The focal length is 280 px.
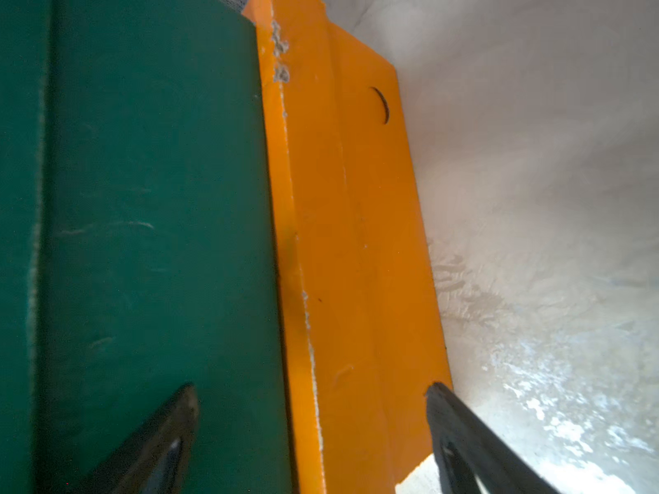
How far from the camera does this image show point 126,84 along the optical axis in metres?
0.091

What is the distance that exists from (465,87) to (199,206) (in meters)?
0.179

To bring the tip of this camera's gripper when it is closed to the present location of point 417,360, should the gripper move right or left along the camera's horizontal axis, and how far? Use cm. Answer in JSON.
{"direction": "right", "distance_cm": 5.8}

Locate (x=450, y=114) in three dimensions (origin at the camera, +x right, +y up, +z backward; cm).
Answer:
(8.1, 8.3, -19.1)

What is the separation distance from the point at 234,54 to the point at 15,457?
0.147m

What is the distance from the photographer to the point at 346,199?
0.142 meters

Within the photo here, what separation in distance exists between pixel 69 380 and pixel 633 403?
0.721ft

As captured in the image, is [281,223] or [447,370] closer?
[281,223]

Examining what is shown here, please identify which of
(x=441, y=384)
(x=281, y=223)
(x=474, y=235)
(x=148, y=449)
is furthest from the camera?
(x=474, y=235)

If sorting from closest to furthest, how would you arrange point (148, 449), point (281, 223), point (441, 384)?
point (148, 449) < point (441, 384) < point (281, 223)

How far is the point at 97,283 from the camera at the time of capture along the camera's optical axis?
0.257 ft

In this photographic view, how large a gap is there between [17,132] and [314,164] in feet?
0.326

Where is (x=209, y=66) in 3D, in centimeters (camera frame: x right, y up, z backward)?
(-5.1, 7.2, -11.5)

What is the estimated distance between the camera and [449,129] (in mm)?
192

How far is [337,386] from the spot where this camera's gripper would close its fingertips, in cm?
2.3

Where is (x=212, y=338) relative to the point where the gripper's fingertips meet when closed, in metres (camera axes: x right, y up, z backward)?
(-0.037, 0.019, -0.003)

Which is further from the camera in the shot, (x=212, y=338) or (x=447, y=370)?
(x=447, y=370)

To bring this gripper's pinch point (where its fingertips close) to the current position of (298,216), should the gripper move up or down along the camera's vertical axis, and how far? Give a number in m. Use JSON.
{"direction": "up", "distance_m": 0.062}

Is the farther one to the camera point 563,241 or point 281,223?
point 563,241

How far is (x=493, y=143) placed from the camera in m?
0.174

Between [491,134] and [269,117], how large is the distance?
13.4 centimetres

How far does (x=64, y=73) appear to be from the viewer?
80 millimetres

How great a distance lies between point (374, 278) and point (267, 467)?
0.093 metres

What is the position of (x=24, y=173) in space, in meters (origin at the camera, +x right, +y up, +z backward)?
(-0.083, 0.019, -0.070)

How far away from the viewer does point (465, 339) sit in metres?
0.187

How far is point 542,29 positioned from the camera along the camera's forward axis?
0.156 metres

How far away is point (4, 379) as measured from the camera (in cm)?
6.2
